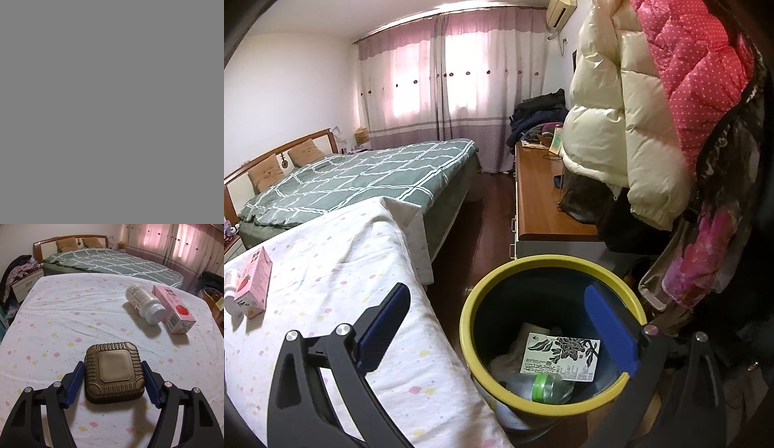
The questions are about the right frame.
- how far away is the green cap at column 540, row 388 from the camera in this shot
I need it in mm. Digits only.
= 220
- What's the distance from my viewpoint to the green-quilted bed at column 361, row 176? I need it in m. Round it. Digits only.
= 1.23
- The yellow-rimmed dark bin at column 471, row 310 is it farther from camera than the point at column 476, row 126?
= No.
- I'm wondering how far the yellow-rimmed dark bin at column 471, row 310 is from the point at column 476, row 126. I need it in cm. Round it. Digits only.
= 279
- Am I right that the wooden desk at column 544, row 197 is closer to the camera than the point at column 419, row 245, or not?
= No.
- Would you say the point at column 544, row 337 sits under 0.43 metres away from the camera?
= Yes.
